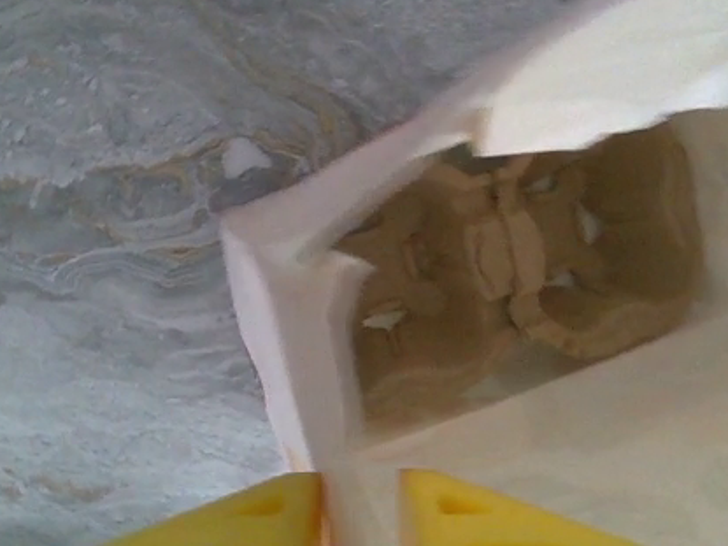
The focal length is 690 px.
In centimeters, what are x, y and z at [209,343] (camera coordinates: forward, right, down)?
(31.8, -7.1, 3.2)

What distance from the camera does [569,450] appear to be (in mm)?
251

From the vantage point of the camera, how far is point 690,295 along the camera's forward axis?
1.037 feet

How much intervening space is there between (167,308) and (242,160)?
75mm

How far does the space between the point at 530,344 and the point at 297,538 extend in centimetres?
23.6

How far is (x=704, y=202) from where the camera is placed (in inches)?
12.53

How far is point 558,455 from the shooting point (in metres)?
0.25

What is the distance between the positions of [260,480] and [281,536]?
268mm

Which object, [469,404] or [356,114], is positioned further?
[356,114]

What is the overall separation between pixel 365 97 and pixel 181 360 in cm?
15.0

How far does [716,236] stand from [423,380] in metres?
0.15

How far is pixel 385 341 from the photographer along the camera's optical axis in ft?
1.04

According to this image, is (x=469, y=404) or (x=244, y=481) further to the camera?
(x=244, y=481)

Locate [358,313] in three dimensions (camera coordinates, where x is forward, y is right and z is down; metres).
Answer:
(0.327, -0.003, 0.019)

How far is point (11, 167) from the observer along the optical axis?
0.958 ft

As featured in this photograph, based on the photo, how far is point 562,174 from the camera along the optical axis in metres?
0.34

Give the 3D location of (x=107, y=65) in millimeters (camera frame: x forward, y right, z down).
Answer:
(297, -113, -91)

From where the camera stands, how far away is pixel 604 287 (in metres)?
0.34

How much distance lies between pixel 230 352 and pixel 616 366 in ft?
0.56

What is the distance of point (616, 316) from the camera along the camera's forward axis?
302mm

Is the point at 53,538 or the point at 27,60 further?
the point at 53,538
